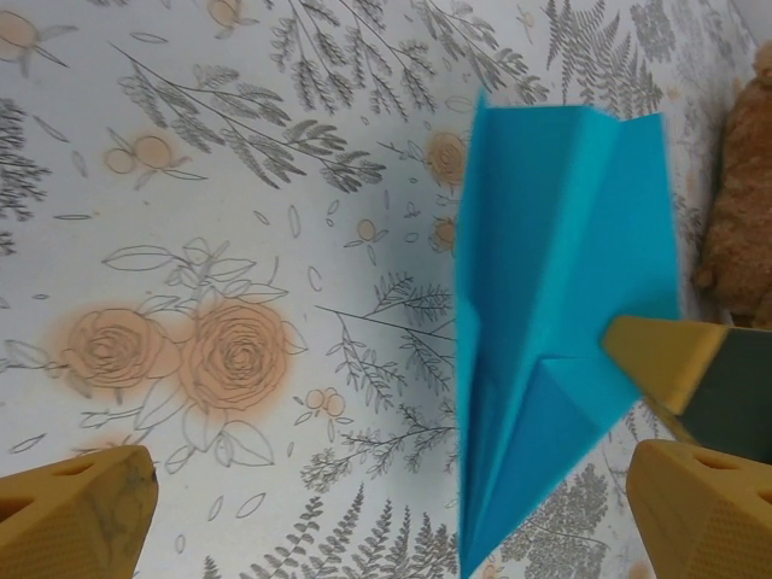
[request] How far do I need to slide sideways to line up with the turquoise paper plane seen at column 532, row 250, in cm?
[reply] right: 5.3
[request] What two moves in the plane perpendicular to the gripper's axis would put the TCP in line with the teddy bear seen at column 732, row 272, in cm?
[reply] right: 28.5, down: 8.1
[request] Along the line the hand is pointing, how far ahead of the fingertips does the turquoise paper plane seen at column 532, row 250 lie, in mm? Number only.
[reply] 94
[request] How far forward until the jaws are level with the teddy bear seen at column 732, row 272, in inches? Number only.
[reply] 11.4
